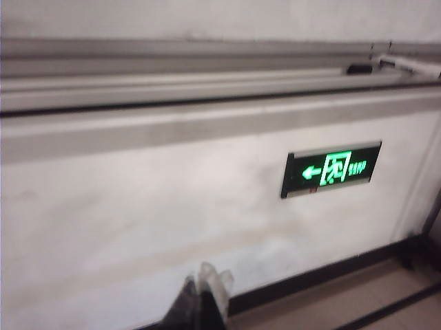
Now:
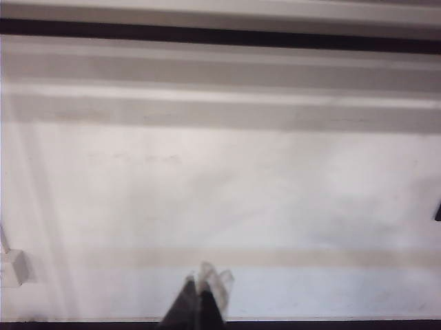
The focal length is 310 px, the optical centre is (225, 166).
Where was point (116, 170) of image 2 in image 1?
out of view
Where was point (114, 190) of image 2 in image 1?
out of view
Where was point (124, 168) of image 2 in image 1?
out of view
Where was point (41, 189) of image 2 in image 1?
out of view
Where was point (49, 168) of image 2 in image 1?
out of view
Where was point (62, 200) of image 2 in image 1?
out of view
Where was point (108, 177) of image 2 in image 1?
out of view
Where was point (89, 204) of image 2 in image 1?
out of view
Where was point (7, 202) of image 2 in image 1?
out of view
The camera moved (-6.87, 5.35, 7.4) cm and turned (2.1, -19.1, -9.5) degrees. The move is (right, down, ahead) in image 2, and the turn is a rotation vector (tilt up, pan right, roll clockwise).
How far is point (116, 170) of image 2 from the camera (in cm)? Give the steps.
In image 1: out of view, so can't triangulate
Depth ≈ 49.1 cm
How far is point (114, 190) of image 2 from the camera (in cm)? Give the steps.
In image 1: out of view, so can't triangulate
Depth ≈ 50.9 cm
